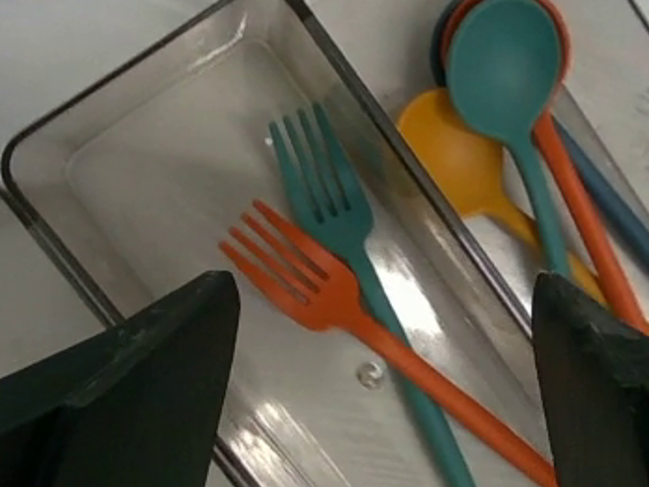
Tapping the orange spoon @ (580, 217) on its left side as the camera sees it: will that move the orange spoon @ (580, 217) away from the teal fork @ (321, 178)?
Answer:
yes
Starting at the orange fork @ (452, 402) in the picture, which direction, left or right, leads horizontally to the blue handle @ (648, 264)?
Answer:
right
Is the teal fork @ (321, 178) the wrong answer to 'which is more to the left in this image, the teal fork @ (321, 178) or the orange spoon @ (580, 217)?'
Answer:
no
If y grows downward from the top of the photo, does the yellow spoon @ (444, 142) have a bigger y than the orange spoon @ (580, 217)?
Answer:
no
Judged from the camera's view, is the sentence 'the blue handle @ (648, 264) is not on the gripper's right' false or true?
Answer:
false
